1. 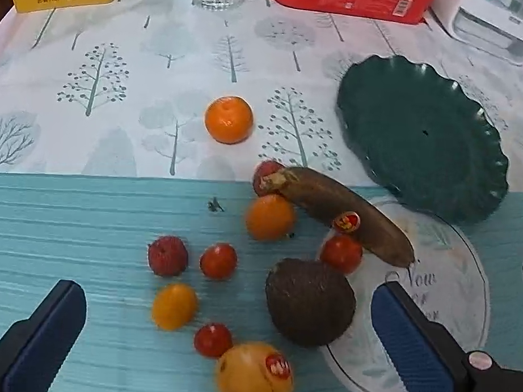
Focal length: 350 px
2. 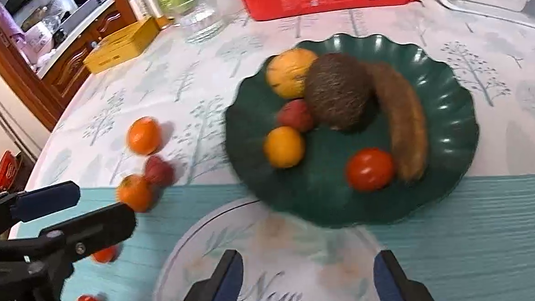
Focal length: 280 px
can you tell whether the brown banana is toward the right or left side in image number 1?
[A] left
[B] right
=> [B]
